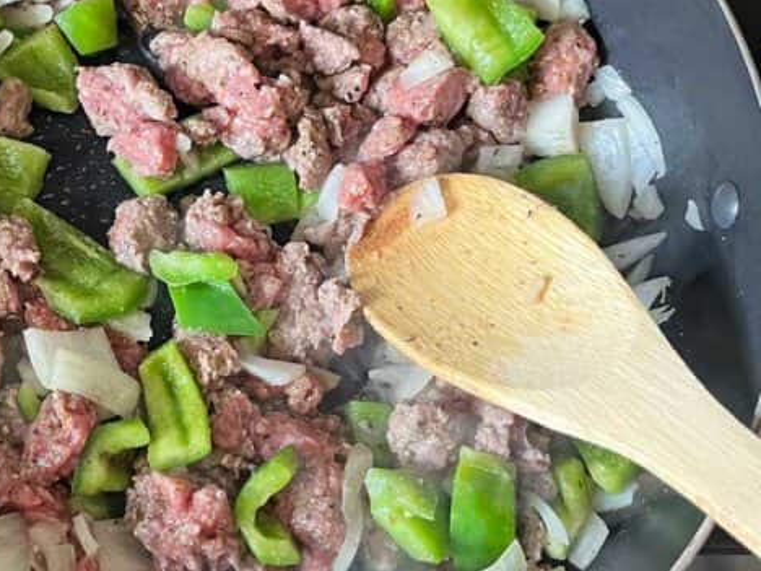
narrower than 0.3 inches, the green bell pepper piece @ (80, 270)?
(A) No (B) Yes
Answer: A
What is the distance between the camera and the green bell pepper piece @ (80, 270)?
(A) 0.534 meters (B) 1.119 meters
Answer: A
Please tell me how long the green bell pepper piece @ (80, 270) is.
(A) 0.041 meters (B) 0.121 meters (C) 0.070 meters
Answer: A
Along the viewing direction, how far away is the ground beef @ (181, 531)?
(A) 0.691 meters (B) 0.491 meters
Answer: B
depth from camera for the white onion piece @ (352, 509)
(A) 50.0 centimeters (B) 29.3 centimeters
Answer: A
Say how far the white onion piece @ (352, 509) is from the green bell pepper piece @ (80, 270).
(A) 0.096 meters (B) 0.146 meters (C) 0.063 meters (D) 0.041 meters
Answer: A
